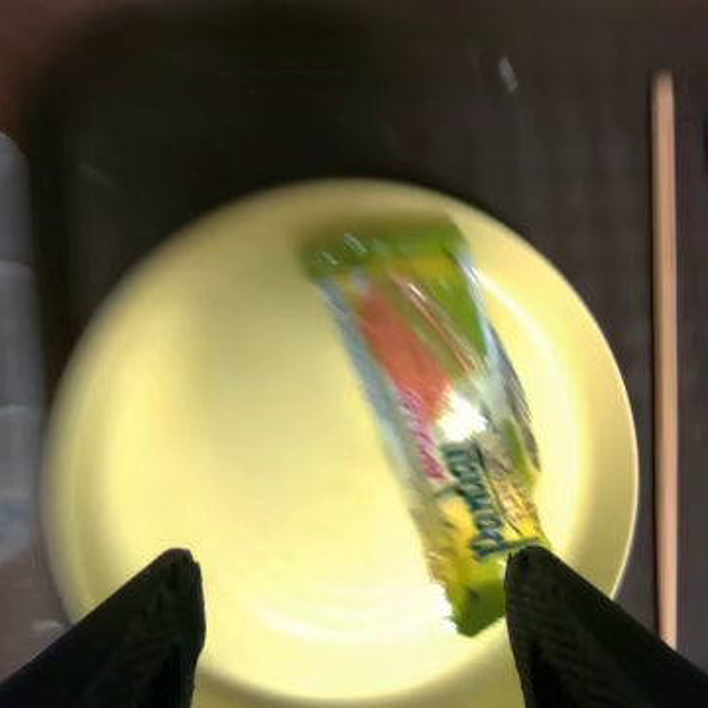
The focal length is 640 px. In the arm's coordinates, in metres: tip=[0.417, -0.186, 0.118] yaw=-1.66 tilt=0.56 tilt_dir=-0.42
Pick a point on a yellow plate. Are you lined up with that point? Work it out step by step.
Yellow plate: at (215, 455)
Spot straight below the gripper: (274, 484)
Error right in the picture ≈ -0.019 m
Error up in the picture ≈ 0.009 m
Picture right, in the arm's axes = (cos(yaw), sin(yaw)) = (cos(-1.66), sin(-1.66)) = (-0.089, -0.996)
Picture up, in the arm's axes = (-sin(yaw), cos(yaw)) = (0.996, -0.089)
Move = error right × picture right + error up × picture up = -0.019 × (-0.089, -0.996) + 0.009 × (0.996, -0.089) = (0.011, 0.018) m
New position = tip + move = (0.417, -0.186) + (0.011, 0.018) = (0.428, -0.168) m
Length of the move = √(0.011² + 0.018²) = 0.021 m
Lined up (within 0.02 m)? 0.021 ≥ 0.02, so no
